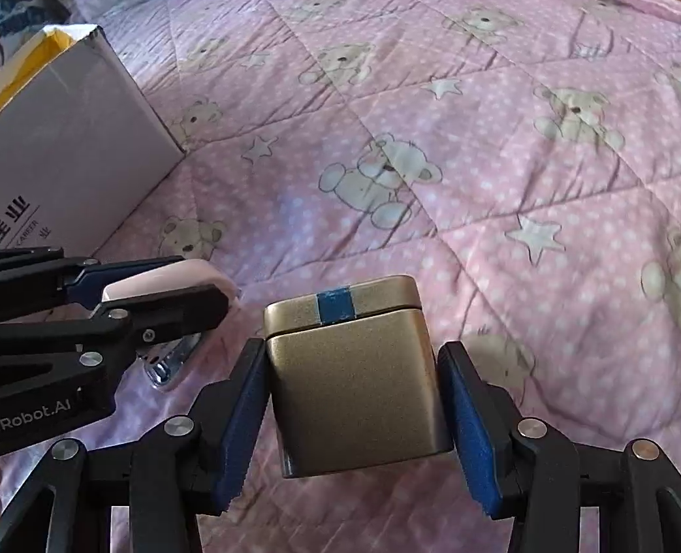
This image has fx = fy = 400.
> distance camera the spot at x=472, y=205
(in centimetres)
19.0
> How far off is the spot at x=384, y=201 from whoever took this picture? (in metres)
0.205
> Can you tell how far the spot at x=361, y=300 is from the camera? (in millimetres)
111
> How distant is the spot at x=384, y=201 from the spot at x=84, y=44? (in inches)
7.8
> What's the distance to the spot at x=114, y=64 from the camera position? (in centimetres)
18.7
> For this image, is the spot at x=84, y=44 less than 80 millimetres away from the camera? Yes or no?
No
